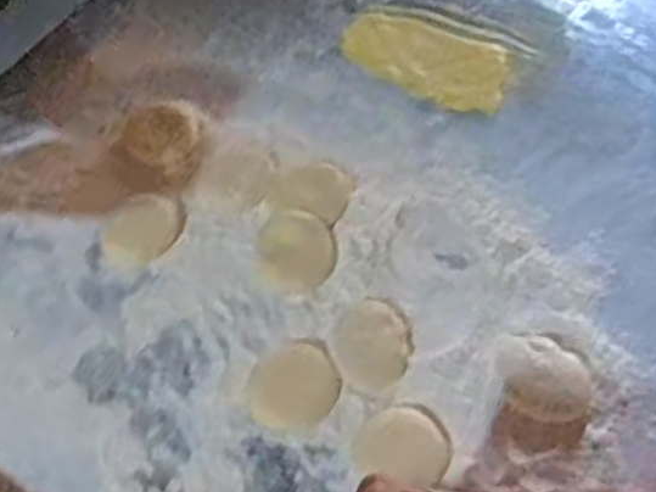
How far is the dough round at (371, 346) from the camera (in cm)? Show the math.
Endpoints: (371, 298), (371, 394)
Real size ≈ 6.6 cm
Size in the image = 394 - 298 = 96 px
Focal length ≈ 890 px
Distance = focal length · real size / size in the image = 890 · 6.6 / 96 = 61.2 cm
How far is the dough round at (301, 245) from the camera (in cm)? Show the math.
Endpoints: (297, 210), (297, 291)
Real size ≈ 5.9 cm
Size in the image = 291 - 210 = 81 px
Distance = focal length · real size / size in the image = 890 · 5.9 / 81 = 64.8 cm
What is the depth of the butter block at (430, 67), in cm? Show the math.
Endpoints: (343, 29), (512, 85)
Real size ≈ 15.4 cm
Size in the image = √((512 - 343)² + (85 - 29)²) = 178 px
Distance = focal length · real size / size in the image = 890 · 15.4 / 178 = 77.0 cm
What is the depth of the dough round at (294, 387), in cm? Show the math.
Endpoints: (247, 387), (341, 387)
Real size ≈ 6.3 cm
Size in the image = 341 - 247 = 94 px
Distance = focal length · real size / size in the image = 890 · 6.3 / 94 = 59.6 cm
